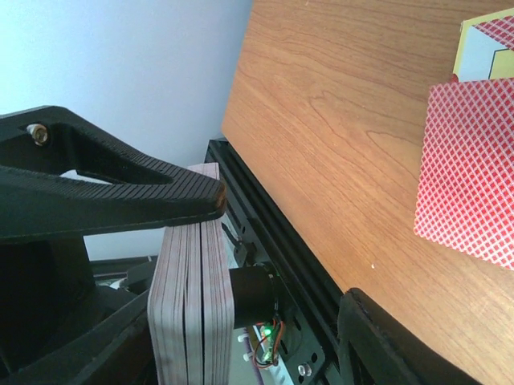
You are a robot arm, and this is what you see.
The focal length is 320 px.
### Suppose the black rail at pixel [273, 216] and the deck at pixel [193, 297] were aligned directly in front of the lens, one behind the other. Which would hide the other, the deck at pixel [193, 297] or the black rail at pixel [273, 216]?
the deck

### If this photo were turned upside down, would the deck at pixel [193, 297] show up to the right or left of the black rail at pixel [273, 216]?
right

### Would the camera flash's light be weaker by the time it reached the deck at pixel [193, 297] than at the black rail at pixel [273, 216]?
no

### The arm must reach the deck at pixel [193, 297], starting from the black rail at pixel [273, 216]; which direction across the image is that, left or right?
left

